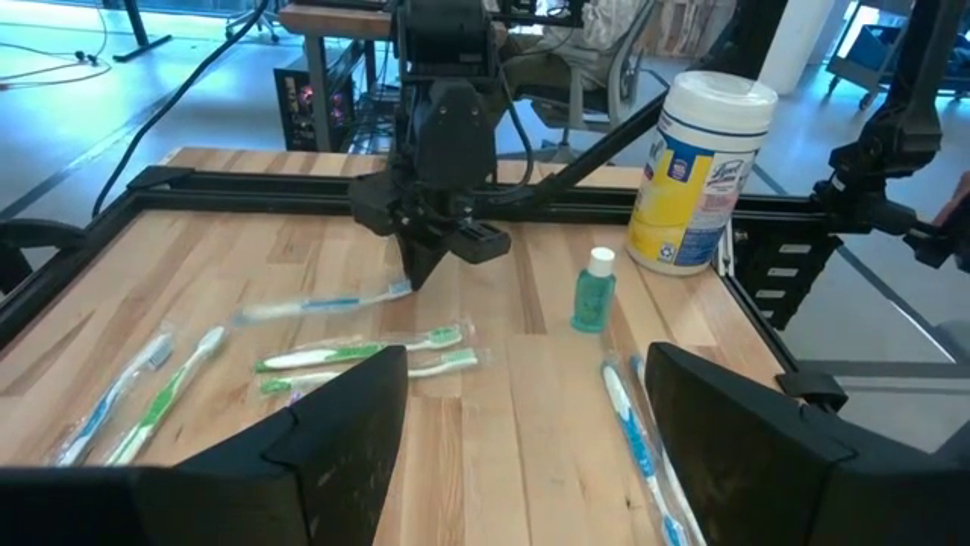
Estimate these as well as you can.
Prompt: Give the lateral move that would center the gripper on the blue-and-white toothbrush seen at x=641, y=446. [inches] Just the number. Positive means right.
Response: 4.4

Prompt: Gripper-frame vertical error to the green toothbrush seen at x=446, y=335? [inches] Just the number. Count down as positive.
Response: 6.1

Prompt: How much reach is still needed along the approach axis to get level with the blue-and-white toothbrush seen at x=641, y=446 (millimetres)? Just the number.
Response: 225

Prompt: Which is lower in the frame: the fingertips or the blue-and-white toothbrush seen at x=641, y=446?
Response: the blue-and-white toothbrush seen at x=641, y=446

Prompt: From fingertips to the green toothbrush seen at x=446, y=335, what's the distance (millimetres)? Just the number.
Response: 361

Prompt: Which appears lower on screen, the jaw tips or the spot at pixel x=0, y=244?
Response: the jaw tips

